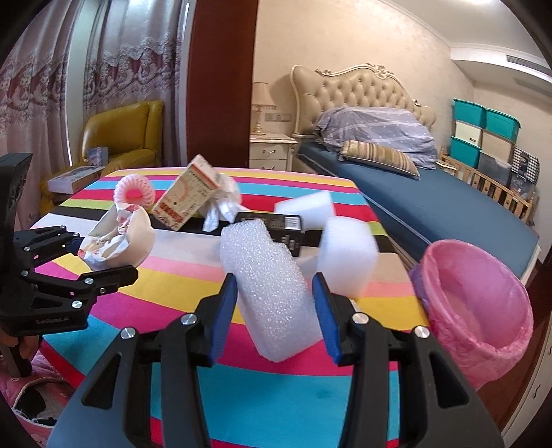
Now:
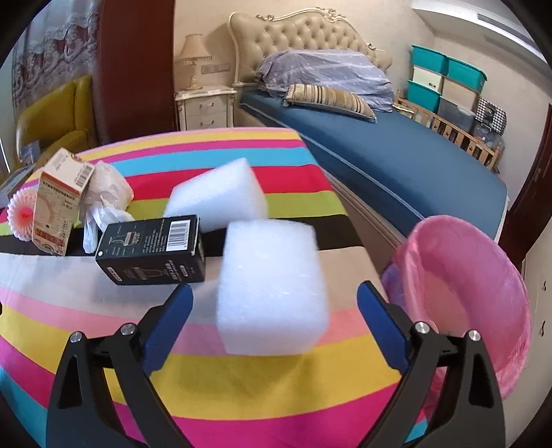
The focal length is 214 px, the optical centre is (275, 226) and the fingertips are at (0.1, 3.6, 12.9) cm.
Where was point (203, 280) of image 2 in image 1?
[298, 256]
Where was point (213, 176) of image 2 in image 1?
[307, 198]
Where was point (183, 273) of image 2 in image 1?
[290, 246]
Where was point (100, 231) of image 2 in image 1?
[223, 218]
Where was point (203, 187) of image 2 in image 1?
[301, 203]
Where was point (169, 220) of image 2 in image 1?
[283, 215]
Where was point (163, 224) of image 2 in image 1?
[280, 217]
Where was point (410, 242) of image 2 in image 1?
[425, 252]
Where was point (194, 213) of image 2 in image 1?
[299, 215]
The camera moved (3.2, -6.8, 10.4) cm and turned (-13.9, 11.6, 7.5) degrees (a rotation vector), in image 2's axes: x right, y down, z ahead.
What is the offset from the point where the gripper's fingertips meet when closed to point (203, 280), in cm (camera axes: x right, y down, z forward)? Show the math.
Match in image 1: (298, 256)
Lens distortion: small
With the camera's turn undone = (298, 256) rotated by (13.9, -11.6, -7.5) degrees = (255, 203)
Disparity in y = 203 - 280 = -77 px
Pixels from centre = 203 - 226 = -23 px
Depth = (focal length × move down - pixels from centre × move ahead) / disparity = (214 × (-6.8) - (-23) × 10.4) / (-77) = (-1455.2 - (-239.2)) / (-77) = -1216 / (-77) = 15.8 cm
Right of the camera ≈ -5.7 cm
Down from the camera ≈ 4.2 cm
From the fingertips = (right, down, depth) - fingertips = (-5.7, 4.2, 15.8) - (0.1, 3.6, 12.9) = (-5.8, 0.6, 2.9) cm
Is that point where the fingertips would close? no
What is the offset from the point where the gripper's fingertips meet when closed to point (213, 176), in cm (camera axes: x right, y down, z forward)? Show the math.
Match in image 1: (307, 198)
Lens distortion: too large to triangulate
Estimated depth ≈ 17.1 cm
Right of the camera ≈ -5.3 cm
Down from the camera ≈ -4.3 cm
From the fingertips = (right, down, depth) - fingertips = (-5.3, -4.3, 17.1) - (0.1, 3.6, 12.9) = (-5.4, -7.9, 4.2) cm
Is that point where the fingertips would close? no
